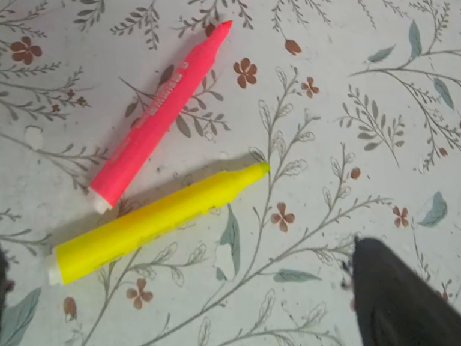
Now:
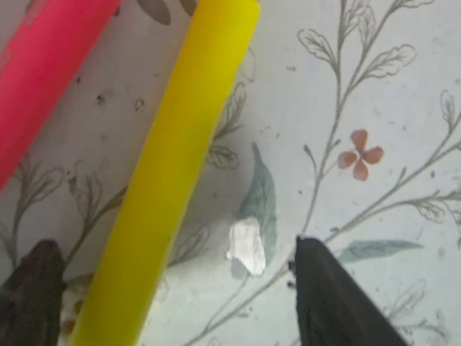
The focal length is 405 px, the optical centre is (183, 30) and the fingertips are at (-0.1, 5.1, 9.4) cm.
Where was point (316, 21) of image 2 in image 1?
[257, 143]
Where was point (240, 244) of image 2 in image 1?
[221, 259]
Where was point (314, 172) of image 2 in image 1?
[258, 223]
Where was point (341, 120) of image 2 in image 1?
[271, 196]
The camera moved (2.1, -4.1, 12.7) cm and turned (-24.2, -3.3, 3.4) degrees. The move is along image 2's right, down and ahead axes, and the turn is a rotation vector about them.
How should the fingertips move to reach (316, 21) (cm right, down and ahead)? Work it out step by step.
In image 1: (257, 143)
Lens distortion: small, but non-square pixels can throw off triangulation
Estimated depth ≈ 11.2 cm
Right of the camera = (x - centre x) × depth / focal length = (316 - 183) × 11.2 / 405 = 3.7 cm
Down from the camera = (y - centre y) × depth / focal length = (21 - 30) × 11.2 / 405 = -0.2 cm
From the fingertips = (right, down, depth) - fingertips = (3.7, -0.2, 11.2) - (-0.1, 5.1, 9.4) = (3.8, -5.3, 1.8) cm
Between the fingers? no
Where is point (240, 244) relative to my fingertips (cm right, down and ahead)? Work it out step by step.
In image 1: (221, 259)
Lens distortion: small
Without the rotation = (221, 259) rotated by (24.2, 3.3, -3.4) degrees = (246, 65)
Disparity in y = 65 - 244 = -179 px
Pixels from centre = 65 - 30 = 35 px
Depth = (focal length × move down - pixels from centre × move ahead) / disparity = (405 × (-4.1) - 35 × 12.7) / (-179) = (-1660.5 - 444.5) / (-179) = -2105 / (-179) = 11.8 cm
Right of the camera ≈ 1.7 cm
Down from the camera ≈ 5.8 cm
From the fingertips = (right, down, depth) - fingertips = (1.7, 5.8, 11.8) - (-0.1, 5.1, 9.4) = (1.8, 0.7, 2.4) cm
Between the fingers? no
